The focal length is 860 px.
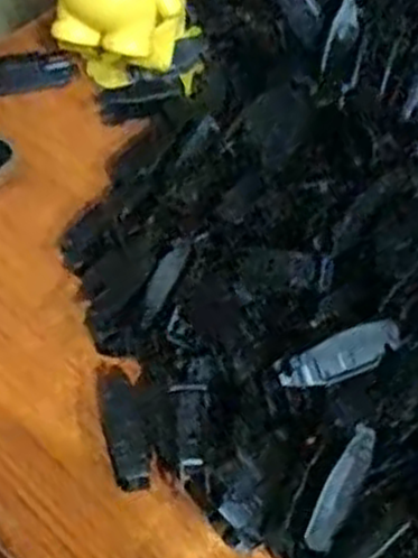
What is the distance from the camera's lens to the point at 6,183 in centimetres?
46.0

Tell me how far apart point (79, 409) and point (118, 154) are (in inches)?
6.29

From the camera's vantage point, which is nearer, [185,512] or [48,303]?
[185,512]

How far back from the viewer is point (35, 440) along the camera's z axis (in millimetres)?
376

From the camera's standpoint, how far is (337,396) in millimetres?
342

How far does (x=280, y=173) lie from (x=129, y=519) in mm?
167

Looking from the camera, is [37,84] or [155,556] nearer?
[155,556]

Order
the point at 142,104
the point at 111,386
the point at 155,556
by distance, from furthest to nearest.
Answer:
the point at 142,104, the point at 111,386, the point at 155,556

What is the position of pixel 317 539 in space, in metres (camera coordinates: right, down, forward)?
(0.039, 0.095, 0.309)

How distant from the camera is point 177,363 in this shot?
371 mm

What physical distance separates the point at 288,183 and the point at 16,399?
0.157 meters

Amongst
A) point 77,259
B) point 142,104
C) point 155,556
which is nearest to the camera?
point 155,556

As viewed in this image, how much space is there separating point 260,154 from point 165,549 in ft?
0.606

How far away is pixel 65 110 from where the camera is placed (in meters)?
0.503

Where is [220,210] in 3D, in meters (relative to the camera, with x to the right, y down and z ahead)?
(0.005, -0.031, 0.396)

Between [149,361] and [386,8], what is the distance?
21.8 centimetres

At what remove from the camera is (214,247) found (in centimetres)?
38.1

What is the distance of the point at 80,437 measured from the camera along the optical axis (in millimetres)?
374

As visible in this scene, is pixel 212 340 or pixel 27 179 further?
pixel 27 179

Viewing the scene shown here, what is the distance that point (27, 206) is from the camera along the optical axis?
455 millimetres

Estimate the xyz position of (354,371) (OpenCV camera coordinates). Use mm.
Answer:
(56, 36, 332)

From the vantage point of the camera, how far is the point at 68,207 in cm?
45.7

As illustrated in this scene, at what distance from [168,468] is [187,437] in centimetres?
1.6
